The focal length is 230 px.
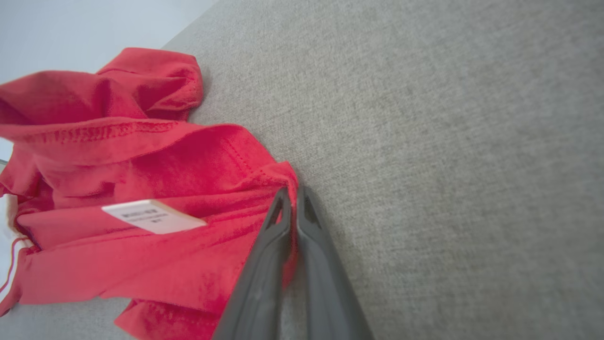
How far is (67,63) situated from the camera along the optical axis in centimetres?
53.0

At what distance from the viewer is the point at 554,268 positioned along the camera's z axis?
53 mm

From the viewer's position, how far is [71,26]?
1.495 feet
